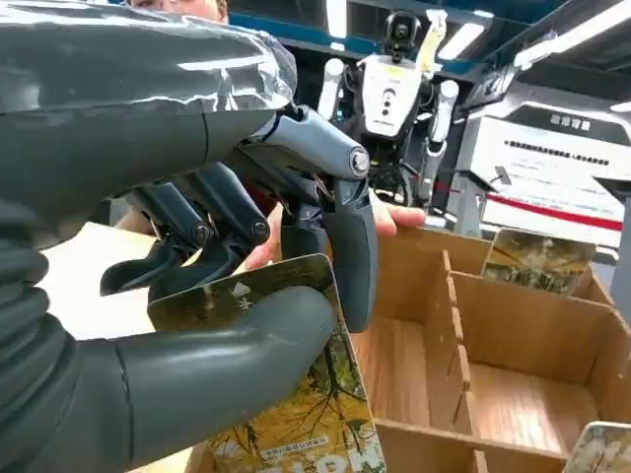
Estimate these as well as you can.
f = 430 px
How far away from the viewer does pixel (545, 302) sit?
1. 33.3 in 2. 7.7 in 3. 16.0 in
2.

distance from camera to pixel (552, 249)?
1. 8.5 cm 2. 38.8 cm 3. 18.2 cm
3.

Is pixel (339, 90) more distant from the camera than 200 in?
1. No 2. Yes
1.

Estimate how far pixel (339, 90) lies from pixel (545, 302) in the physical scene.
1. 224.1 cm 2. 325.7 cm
1.

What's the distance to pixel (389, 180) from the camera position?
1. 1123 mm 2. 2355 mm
2.

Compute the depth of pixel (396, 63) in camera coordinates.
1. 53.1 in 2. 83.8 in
2.

